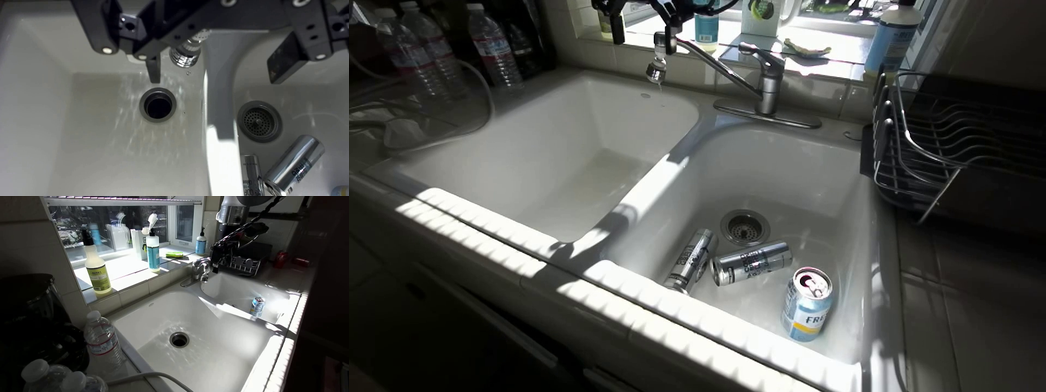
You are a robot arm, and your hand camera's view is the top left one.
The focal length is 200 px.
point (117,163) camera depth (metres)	0.34
